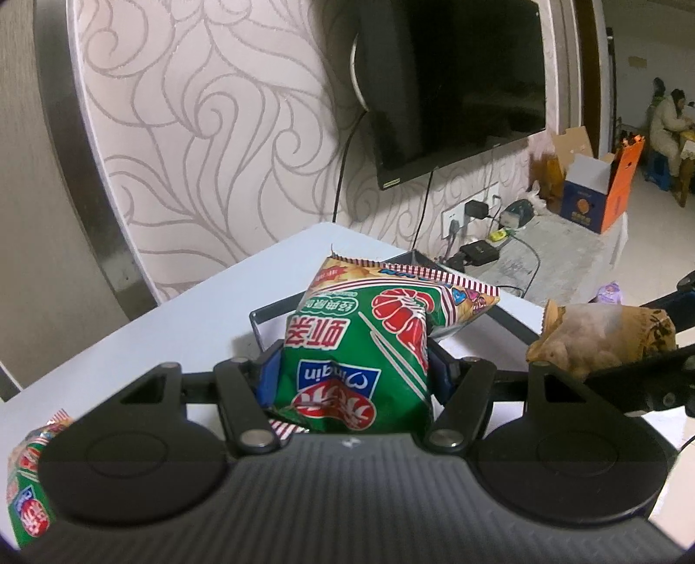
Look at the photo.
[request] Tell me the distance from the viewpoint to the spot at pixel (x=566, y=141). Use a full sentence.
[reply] Looking through the camera, the spot at pixel (x=566, y=141) is about 102.5 centimetres away.
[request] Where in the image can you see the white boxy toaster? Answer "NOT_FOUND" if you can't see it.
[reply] NOT_FOUND
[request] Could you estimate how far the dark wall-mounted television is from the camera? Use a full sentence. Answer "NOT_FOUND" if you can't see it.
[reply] The distance from the camera to the dark wall-mounted television is 61.5 centimetres.
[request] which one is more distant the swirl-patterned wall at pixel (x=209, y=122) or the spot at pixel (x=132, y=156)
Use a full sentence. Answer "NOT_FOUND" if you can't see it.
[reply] Given the swirl-patterned wall at pixel (x=209, y=122) and the spot at pixel (x=132, y=156), the farther one from the lens is the swirl-patterned wall at pixel (x=209, y=122).
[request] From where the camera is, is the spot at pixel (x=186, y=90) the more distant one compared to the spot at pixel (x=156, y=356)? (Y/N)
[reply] Y
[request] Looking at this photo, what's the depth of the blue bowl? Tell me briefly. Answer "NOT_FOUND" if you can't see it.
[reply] NOT_FOUND
